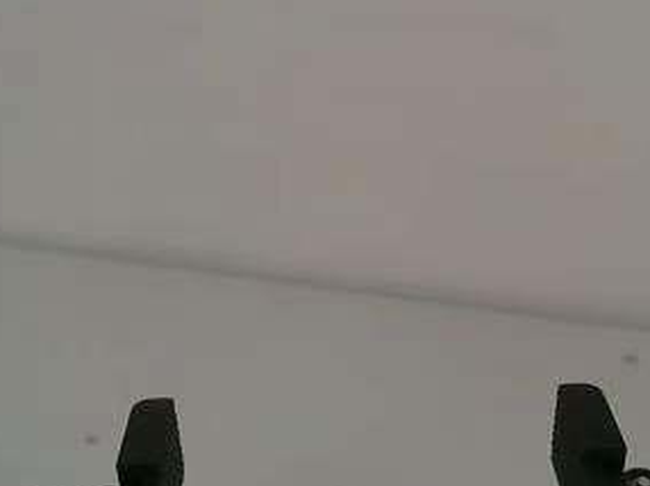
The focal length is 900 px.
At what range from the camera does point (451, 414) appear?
41.9 cm

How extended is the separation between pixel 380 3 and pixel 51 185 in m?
0.237

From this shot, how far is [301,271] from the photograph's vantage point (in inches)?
21.34

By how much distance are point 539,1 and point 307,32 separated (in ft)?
0.391

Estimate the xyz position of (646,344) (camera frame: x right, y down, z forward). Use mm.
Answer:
(170, 54, 471)

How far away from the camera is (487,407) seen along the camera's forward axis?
1.393ft

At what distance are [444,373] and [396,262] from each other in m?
0.099

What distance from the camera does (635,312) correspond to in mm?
512

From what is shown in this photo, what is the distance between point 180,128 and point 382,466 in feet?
0.762

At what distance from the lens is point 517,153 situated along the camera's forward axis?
18.79 inches

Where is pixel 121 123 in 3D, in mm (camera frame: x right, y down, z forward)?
(-118, -70, 520)

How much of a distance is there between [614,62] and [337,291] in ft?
0.625

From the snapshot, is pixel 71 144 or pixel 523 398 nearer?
pixel 523 398

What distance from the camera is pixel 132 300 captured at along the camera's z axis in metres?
0.489

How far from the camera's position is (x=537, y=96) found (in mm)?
458

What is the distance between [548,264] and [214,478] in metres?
0.233

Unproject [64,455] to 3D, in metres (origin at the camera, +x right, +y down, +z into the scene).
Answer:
(-0.112, 0.092, 0.387)

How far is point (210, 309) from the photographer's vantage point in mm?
484

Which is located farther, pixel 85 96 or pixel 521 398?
pixel 85 96

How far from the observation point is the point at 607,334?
47.6cm
